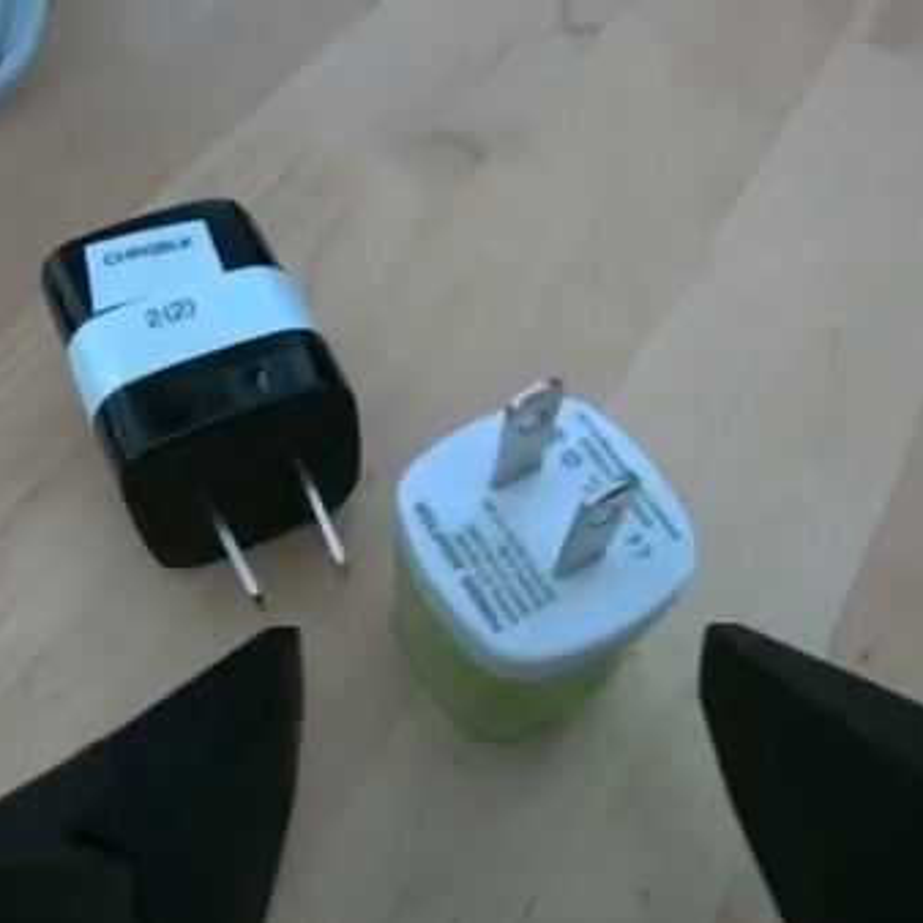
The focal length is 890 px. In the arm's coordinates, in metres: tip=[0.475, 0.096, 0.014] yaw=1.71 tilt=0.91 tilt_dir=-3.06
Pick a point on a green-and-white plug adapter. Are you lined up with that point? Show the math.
Green-and-white plug adapter: pixel (547, 536)
Where the gripper would land if it went straight down: (498, 655)
Offset right in the picture: about 0.002 m
Offset up in the picture: about 0.006 m
Picture right, in the arm's axes = (cos(yaw), sin(yaw)) = (cos(1.71), sin(1.71)) = (-0.139, 0.990)
Picture up, in the arm's axes = (-sin(yaw), cos(yaw)) = (-0.990, -0.139)
Move = offset right * picture right + offset up * picture up = 0.002 * (-0.139, 0.990) + 0.006 * (-0.990, -0.139) = (-0.006, 0.001) m
Goal = tip + move = (0.475, 0.096) + (-0.006, 0.001) = (0.469, 0.097) m
Distance to move = sqrt((-0.006)^2 + 0.001^2) = 0.006 m
Lined up (within 0.02 m)? 0.006 < 0.02, so yes
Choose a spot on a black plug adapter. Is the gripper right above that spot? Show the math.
Black plug adapter: pixel (219, 400)
Where the gripper would land if it went straight down: (498, 655)
Offset right in the picture: about -0.037 m
Offset up in the picture: about 0.026 m
Picture right, in the arm's axes = (cos(yaw), sin(yaw)) = (cos(1.71), sin(1.71)) = (-0.139, 0.990)
Picture up, in the arm's axes = (-sin(yaw), cos(yaw)) = (-0.990, -0.139)
Move = offset right * picture right + offset up * picture up = -0.037 * (-0.139, 0.990) + 0.026 * (-0.990, -0.139) = (-0.021, -0.040) m
Goal = tip + move = (0.475, 0.096) + (-0.021, -0.040) = (0.454, 0.056) m
Distance to move = sqrt((-0.021)^2 + (-0.040)^2) = 0.045 m
Lined up (within 0.02 m)? 0.045 >= 0.02, so no
